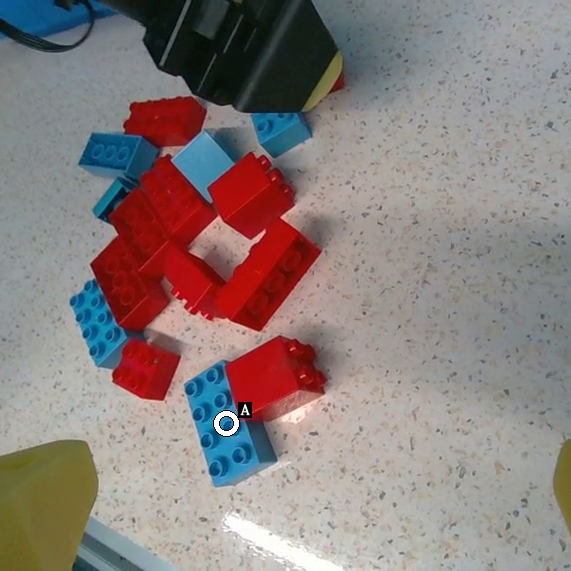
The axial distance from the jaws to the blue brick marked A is 128 mm.
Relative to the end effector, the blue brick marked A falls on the left.
